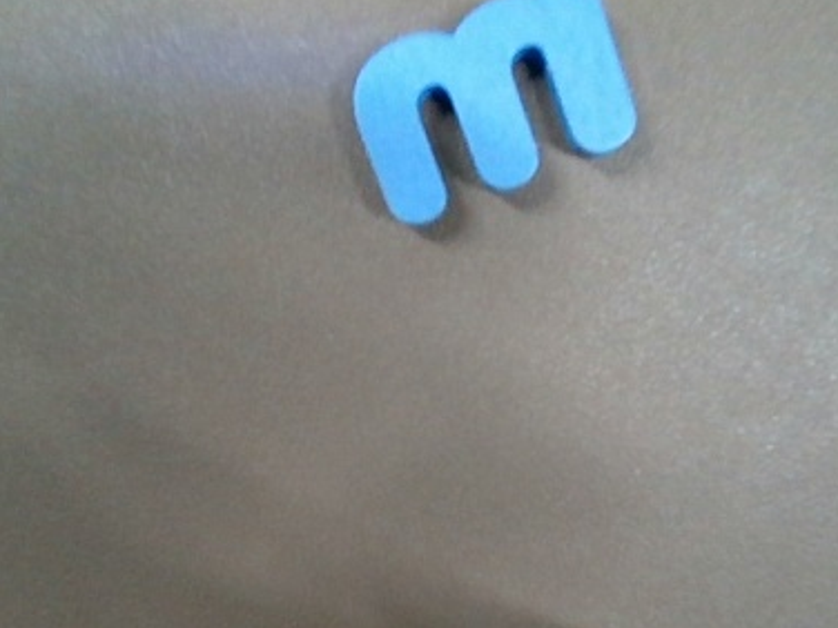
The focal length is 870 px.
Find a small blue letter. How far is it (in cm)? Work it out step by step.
Location: (560, 23)
Endpoints: (463, 22), (525, 182)
Apparent size = √((525 - 463)² + (182 - 22)²) = 172 px
Physical size ≈ 2.3 cm
Distance = focal length × physical size / apparent size = 870 × 2.3 / 172 = 11.6 cm
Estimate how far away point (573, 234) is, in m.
0.129
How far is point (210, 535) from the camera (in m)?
0.142
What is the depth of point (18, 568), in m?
0.144
